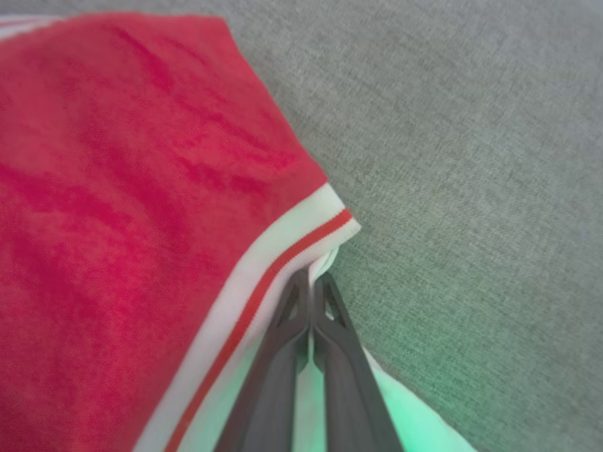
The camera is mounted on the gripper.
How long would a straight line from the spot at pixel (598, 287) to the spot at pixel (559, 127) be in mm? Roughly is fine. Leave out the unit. 69
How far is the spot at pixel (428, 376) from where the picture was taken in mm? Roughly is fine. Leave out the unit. 109
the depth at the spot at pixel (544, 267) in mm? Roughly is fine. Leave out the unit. 120
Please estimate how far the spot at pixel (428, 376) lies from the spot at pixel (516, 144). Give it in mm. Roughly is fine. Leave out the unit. 99
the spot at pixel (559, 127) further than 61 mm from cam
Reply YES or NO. YES.
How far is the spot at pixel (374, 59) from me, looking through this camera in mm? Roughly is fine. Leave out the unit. 118
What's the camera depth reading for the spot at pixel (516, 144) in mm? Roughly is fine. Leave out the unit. 124
